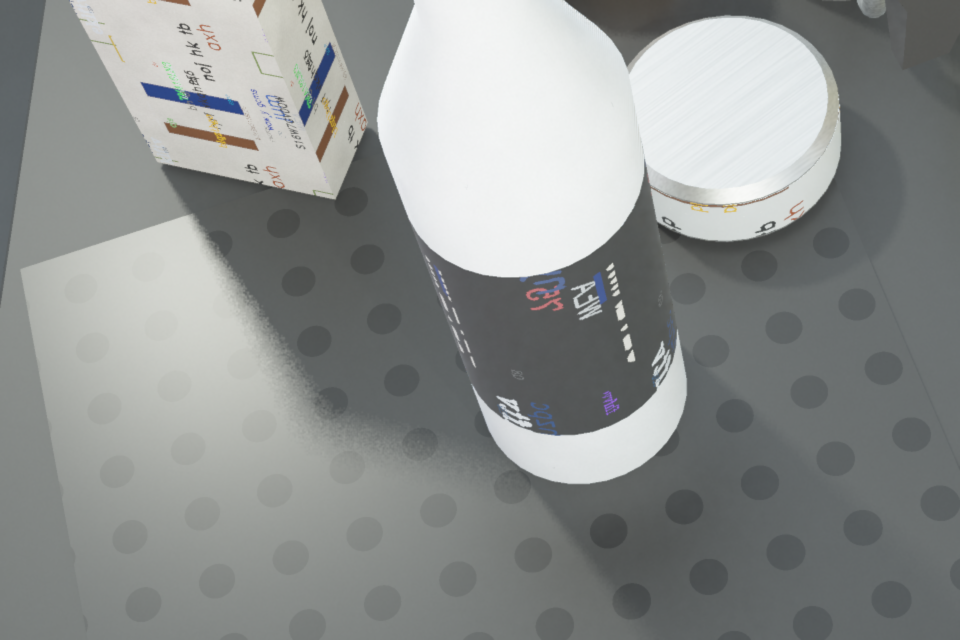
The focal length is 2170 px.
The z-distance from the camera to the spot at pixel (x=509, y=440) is 771 mm.
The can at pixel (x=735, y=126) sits 802 mm from the camera.
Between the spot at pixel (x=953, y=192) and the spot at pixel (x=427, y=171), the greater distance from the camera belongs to the spot at pixel (x=953, y=192).
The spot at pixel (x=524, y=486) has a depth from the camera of 785 mm.
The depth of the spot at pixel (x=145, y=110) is 846 mm.
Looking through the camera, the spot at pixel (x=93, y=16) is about 794 mm away.
